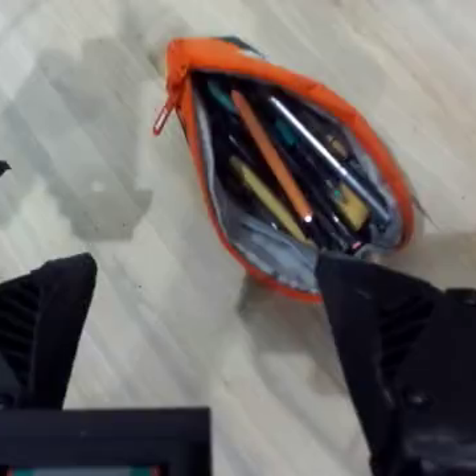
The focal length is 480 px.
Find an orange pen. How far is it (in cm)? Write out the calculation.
Pixel: (300, 205)
Edge pixels: (233, 90), (310, 221)
Span in pixels = √((310 - 233)² + (221 - 90)²) = 152 px
Actual span ≈ 11.4 cm
Depth = focal length · actual span / span in pixels = 480 · 11.4 / 152 = 36.0 cm
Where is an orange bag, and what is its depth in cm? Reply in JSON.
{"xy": [278, 258], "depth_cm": 33.3}
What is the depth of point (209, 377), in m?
0.416
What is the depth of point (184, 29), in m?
0.427
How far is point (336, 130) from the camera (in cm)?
34.3
